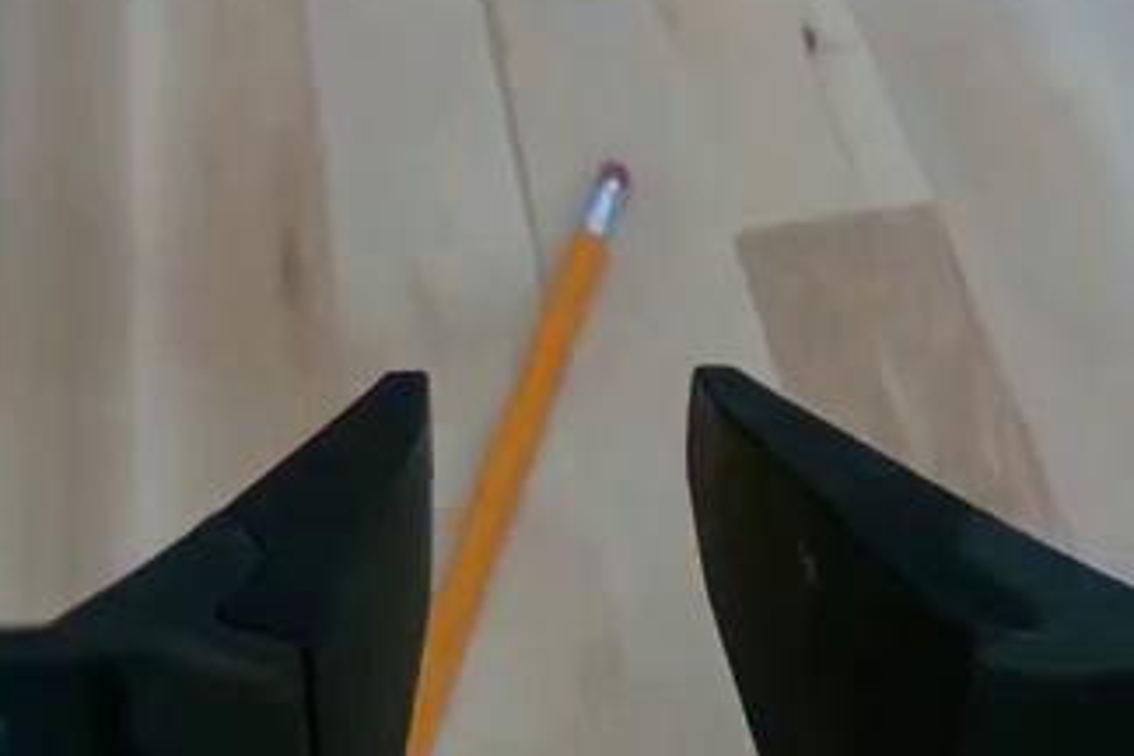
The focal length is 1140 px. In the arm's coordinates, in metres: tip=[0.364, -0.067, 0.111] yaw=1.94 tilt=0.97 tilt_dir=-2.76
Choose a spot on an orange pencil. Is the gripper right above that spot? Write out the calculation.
Orange pencil: at (568, 306)
Spot straight below the gripper: (542, 701)
Error right in the picture ≈ 0.009 m
Error up in the picture ≈ 0.078 m
Picture right, in the arm's axes = (cos(yaw), sin(yaw)) = (cos(1.94), sin(1.94)) = (-0.361, 0.933)
Picture up, in the arm's axes = (-sin(yaw), cos(yaw)) = (-0.933, -0.361)
Move = error right × picture right + error up × picture up = 0.009 × (-0.361, 0.933) + 0.078 × (-0.933, -0.361) = (-0.076, -0.020) m
Goal = tip + move = (0.364, -0.067) + (-0.076, -0.020) = (0.288, -0.087) m
Length of the move = √((-0.076)² + (-0.020)²) = 0.079 m
Lined up (within 0.02 m)? 0.079 ≥ 0.02, so no
